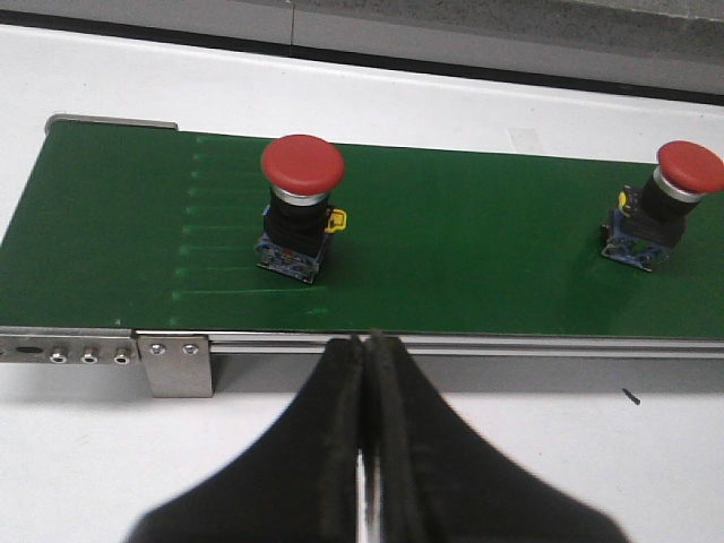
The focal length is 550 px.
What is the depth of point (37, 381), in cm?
31.6
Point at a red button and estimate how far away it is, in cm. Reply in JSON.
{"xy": [300, 163], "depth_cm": 25.8}
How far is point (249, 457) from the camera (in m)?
0.072
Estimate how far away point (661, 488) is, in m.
0.333
